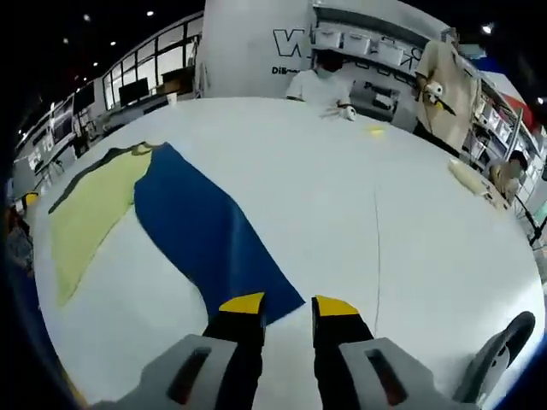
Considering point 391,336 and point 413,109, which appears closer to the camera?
point 391,336

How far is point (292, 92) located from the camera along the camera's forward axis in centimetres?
123.5

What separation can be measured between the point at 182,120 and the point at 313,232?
2.073ft

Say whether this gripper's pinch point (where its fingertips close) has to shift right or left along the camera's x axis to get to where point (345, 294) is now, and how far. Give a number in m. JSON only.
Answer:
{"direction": "right", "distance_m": 0.049}

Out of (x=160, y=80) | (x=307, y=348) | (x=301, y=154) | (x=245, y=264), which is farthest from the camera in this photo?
(x=160, y=80)

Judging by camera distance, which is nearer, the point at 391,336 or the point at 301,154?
the point at 391,336

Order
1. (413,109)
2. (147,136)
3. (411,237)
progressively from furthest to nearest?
(413,109)
(147,136)
(411,237)

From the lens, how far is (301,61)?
1.828 meters

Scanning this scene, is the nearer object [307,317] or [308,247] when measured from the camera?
[307,317]

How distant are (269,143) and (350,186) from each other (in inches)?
8.02

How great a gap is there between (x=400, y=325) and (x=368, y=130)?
2.034 ft

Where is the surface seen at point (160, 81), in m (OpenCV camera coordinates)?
(-2.854, -3.033, 2.610)

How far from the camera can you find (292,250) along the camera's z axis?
0.188 meters

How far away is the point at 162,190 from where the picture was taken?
240mm

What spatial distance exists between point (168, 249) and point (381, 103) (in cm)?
233.6

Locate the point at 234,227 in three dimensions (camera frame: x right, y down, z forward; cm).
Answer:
(-5.5, 1.8, 19.9)

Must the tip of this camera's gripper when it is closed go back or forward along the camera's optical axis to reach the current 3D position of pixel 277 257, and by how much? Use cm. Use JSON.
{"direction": "forward", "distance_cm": 5.3}

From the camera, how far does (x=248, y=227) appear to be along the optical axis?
203mm

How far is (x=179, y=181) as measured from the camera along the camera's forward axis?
10.16 inches

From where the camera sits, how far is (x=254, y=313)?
0.261 ft

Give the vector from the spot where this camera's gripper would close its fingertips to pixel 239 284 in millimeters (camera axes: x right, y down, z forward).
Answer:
(-51, 12, 26)

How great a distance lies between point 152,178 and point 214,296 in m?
0.248

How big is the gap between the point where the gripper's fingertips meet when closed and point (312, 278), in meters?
0.043

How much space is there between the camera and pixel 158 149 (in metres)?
0.344

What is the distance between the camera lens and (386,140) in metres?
0.500

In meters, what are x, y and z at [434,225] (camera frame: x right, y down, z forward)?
(0.260, 0.024, 0.229)

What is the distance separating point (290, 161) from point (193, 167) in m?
0.177
